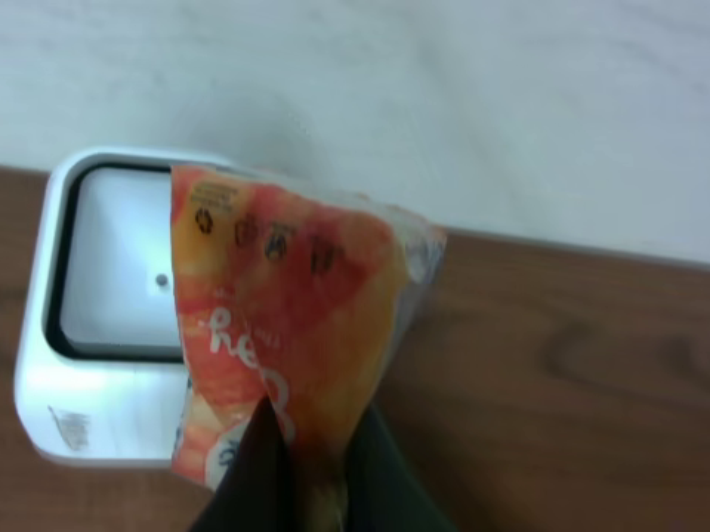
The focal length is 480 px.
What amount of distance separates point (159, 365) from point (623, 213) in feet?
1.00

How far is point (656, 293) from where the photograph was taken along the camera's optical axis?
0.36 m

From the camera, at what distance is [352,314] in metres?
0.08

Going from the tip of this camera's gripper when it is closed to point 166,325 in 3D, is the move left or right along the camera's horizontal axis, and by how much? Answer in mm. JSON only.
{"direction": "left", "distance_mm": 63}

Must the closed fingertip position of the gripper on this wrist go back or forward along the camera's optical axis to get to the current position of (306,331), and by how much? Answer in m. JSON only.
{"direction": "back", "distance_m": 0.019}

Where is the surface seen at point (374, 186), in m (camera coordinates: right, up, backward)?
(0.012, 0.050, -0.304)

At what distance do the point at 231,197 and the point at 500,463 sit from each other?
0.23 metres

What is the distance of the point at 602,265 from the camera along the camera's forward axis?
364 millimetres

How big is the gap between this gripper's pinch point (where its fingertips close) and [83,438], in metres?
0.13

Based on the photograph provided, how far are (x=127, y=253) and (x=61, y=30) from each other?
0.12 meters

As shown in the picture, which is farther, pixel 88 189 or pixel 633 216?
pixel 633 216

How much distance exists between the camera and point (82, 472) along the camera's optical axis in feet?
0.67

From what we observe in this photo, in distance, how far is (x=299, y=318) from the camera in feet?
0.25

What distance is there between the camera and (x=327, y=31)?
220 millimetres

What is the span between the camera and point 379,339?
0.08m

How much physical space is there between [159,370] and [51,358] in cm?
3.9

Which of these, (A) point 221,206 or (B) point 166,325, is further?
(B) point 166,325

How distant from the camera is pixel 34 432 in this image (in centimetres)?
17.4

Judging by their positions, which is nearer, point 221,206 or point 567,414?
point 221,206

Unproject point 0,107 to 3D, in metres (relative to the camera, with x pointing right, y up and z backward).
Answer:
(-0.192, 0.087, -0.240)

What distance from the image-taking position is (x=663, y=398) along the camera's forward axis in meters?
0.31

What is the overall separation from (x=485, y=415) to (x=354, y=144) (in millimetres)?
168

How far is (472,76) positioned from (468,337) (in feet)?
0.49

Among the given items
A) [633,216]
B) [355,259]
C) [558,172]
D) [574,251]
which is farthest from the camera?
[574,251]

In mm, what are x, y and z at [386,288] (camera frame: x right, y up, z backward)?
(5, -4, -76)

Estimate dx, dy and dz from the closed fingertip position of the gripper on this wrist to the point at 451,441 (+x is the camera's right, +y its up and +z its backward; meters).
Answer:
(0.060, -0.058, -0.163)

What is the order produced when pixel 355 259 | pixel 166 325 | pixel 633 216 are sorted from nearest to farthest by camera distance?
pixel 355 259 < pixel 166 325 < pixel 633 216
